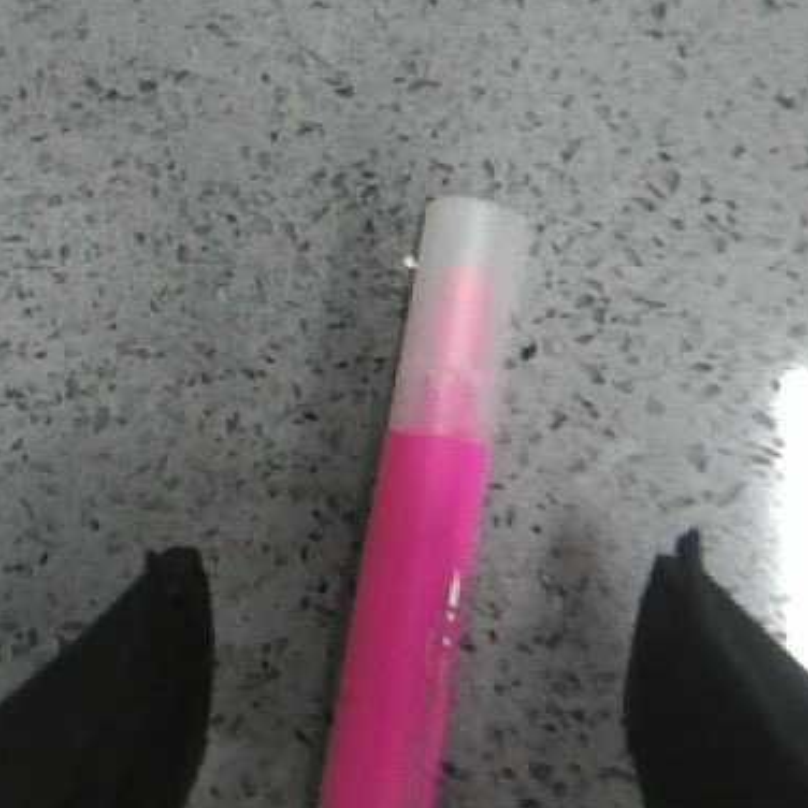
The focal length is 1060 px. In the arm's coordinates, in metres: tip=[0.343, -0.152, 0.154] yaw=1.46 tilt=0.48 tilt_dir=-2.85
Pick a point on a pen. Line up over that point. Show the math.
Pen: pixel (430, 499)
Going straight down, the gripper lands at: (461, 584)
Error right in the picture ≈ -0.005 m
Error up in the picture ≈ 0.010 m
Picture right, in the arm's axes = (cos(yaw), sin(yaw)) = (cos(1.46), sin(1.46)) = (0.111, 0.994)
Picture up, in the arm's axes = (-sin(yaw), cos(yaw)) = (-0.994, 0.111)
Move = error right × picture right + error up × picture up = -0.005 × (0.111, 0.994) + 0.010 × (-0.994, 0.111) = (-0.010, -0.004) m
Target = tip + move = (0.343, -0.152) + (-0.010, -0.004) = (0.333, -0.156) m
Distance to move = √((-0.010)² + (-0.004)²) = 0.011 m
Already lined up (within 0.02 m)? 0.011 < 0.02, so yes
